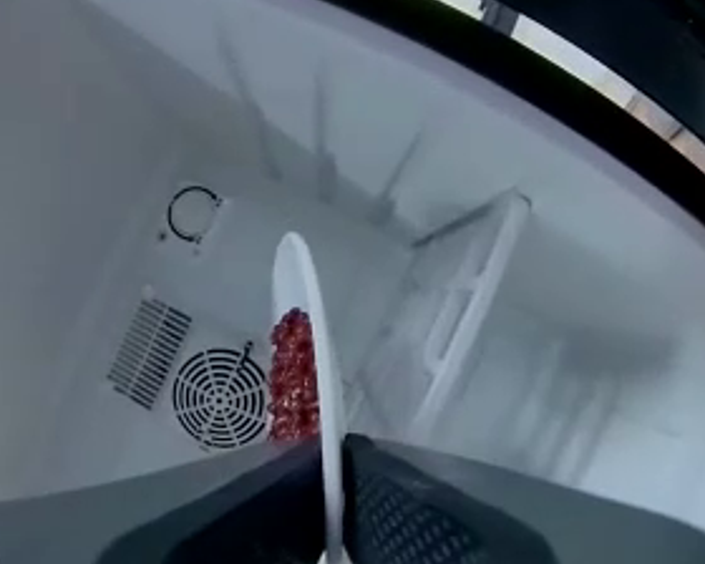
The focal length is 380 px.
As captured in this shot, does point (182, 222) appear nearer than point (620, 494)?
No

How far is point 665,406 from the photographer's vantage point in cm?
19.2

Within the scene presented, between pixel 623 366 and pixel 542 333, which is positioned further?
pixel 542 333

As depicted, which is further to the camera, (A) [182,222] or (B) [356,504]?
(A) [182,222]

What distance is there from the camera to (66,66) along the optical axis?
5.71 inches

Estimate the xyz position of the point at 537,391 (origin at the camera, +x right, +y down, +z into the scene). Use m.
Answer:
(0.160, 0.096, 0.309)

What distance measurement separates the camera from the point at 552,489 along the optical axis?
7.4 centimetres

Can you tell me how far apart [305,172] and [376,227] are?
0.246ft

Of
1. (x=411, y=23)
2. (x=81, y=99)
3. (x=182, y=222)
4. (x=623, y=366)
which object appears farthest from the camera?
(x=182, y=222)

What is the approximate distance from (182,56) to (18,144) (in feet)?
0.33

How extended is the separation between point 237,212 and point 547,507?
0.28 m

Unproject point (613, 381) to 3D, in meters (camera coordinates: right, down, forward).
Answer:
(0.189, 0.075, 0.244)

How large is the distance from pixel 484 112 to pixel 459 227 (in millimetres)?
96

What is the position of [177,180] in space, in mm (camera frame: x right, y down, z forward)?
(-147, -84, 293)

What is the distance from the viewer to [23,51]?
119 mm

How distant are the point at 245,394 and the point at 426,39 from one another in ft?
0.90

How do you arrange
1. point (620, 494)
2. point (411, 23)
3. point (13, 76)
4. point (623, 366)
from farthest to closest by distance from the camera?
1. point (623, 366)
2. point (620, 494)
3. point (13, 76)
4. point (411, 23)

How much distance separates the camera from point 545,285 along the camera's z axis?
0.716 ft

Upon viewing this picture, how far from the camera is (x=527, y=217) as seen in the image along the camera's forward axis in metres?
0.14

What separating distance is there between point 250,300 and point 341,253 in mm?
82

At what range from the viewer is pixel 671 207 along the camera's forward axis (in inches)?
4.11

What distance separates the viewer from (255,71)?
5.23 inches

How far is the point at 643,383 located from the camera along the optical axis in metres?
0.22
